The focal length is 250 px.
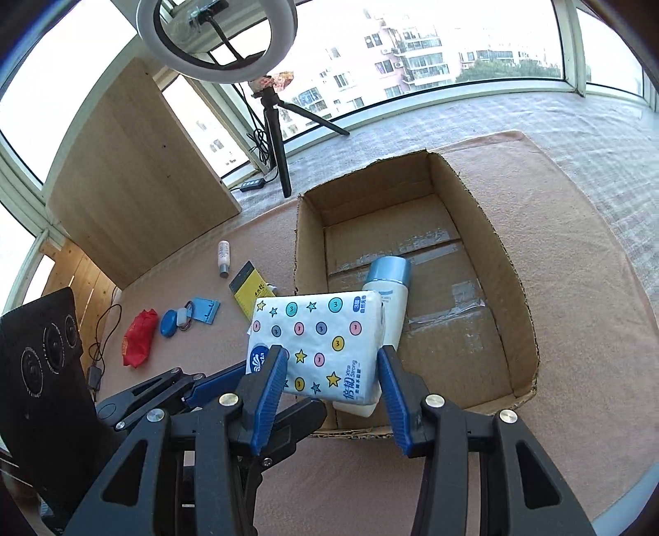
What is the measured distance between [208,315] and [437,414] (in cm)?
35.8

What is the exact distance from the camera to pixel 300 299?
13.1 cm

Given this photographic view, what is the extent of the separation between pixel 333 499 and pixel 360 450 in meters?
0.057

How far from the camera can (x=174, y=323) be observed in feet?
1.238

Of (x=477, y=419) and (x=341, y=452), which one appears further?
(x=341, y=452)

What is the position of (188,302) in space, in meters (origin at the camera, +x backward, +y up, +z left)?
(-0.388, -0.027, 0.244)

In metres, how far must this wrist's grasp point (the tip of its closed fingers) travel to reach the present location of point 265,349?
0.037

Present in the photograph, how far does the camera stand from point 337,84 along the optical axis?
417 millimetres

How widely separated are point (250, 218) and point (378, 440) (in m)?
0.409

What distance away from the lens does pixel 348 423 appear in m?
0.202

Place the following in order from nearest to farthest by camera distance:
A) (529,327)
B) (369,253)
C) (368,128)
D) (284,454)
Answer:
1. (284,454)
2. (529,327)
3. (369,253)
4. (368,128)

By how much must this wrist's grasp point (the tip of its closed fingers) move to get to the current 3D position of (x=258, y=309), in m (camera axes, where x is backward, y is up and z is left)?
(-0.015, 0.023, 0.044)

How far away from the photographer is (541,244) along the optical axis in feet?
0.656

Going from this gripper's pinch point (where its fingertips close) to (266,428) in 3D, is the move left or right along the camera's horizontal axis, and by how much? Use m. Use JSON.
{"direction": "left", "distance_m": 0.023}

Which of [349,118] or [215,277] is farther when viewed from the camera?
[349,118]

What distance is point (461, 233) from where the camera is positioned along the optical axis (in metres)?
0.237

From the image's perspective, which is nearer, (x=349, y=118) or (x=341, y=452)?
(x=341, y=452)

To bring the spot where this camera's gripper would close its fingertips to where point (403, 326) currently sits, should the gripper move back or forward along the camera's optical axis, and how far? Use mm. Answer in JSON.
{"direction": "forward", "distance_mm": 96}

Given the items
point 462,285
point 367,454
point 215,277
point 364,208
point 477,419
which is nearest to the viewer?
point 477,419

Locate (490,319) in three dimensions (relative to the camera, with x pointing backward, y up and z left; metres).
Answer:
(-0.190, -0.029, -0.140)

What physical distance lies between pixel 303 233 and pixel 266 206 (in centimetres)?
20.8

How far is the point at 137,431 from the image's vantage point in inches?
2.07

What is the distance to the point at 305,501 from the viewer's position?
0.580ft

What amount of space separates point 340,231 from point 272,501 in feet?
1.065

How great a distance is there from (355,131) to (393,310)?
1.390 feet

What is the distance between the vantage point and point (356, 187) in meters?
0.285

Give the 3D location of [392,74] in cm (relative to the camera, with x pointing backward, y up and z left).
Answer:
(-39.3, 45.5, -13.2)
